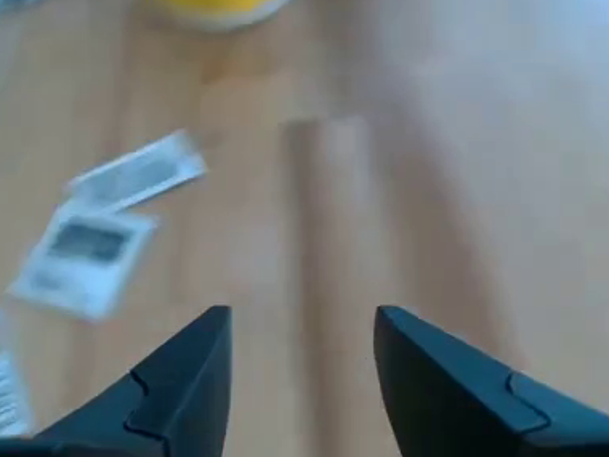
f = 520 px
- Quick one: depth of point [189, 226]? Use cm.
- 24.8cm
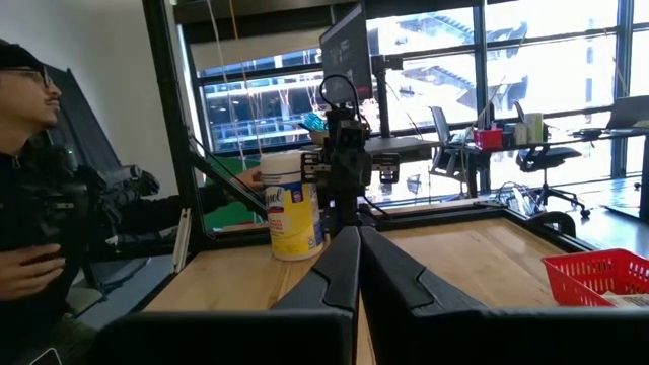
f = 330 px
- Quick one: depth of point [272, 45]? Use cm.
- 332.8cm
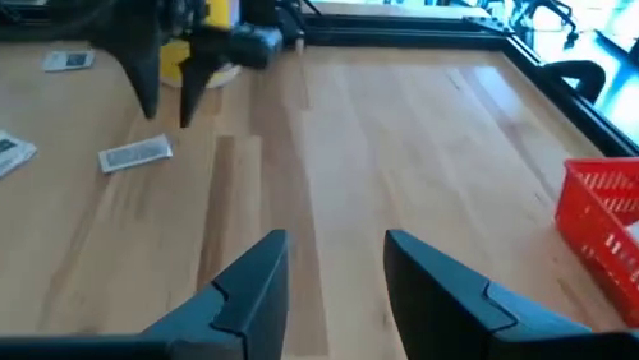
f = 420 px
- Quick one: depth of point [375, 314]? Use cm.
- 28.3cm
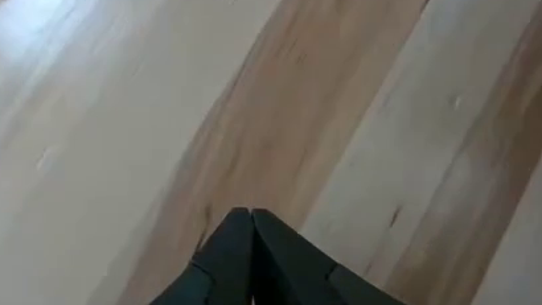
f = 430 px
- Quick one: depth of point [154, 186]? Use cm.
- 12.9cm
